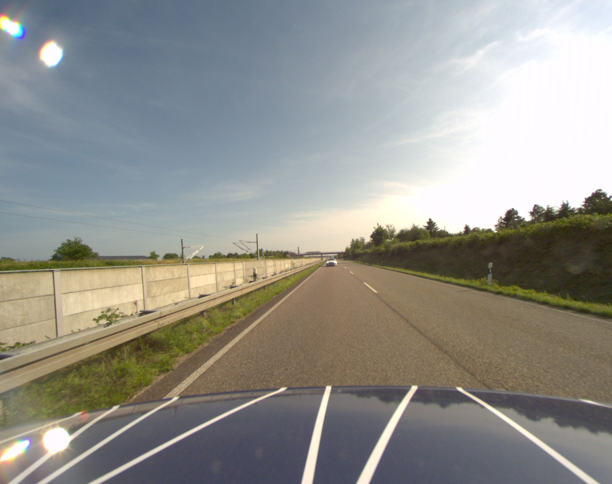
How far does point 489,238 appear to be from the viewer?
747 inches

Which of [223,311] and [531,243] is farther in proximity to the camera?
[531,243]

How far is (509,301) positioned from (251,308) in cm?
849

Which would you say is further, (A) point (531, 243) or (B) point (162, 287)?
(B) point (162, 287)

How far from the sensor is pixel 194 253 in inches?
1812

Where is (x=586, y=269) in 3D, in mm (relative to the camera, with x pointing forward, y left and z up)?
(8882, -11003, -1057)

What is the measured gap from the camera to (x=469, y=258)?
18.3 meters

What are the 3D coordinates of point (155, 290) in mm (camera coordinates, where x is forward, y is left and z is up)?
(17821, 9890, -3297)

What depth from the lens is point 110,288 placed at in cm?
1452

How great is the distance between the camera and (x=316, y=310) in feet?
26.2

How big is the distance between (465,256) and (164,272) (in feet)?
74.7

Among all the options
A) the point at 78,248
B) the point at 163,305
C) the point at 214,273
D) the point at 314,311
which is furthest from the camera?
the point at 78,248

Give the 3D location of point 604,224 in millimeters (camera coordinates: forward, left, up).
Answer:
(10180, -13319, 805)

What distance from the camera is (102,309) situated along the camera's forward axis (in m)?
13.9

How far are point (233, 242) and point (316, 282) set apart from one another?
91.8 feet

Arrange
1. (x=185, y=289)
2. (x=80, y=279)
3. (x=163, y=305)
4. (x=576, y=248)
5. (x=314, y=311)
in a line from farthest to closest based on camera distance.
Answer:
(x=185, y=289) > (x=163, y=305) > (x=80, y=279) > (x=576, y=248) > (x=314, y=311)

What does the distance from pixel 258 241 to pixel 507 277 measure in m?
35.3

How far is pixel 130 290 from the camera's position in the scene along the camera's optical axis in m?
15.8

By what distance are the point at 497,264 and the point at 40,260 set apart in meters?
52.3

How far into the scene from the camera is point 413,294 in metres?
10.2

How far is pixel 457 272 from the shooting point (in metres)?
17.3

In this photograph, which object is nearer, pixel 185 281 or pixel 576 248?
pixel 576 248

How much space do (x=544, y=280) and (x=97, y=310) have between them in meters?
21.1
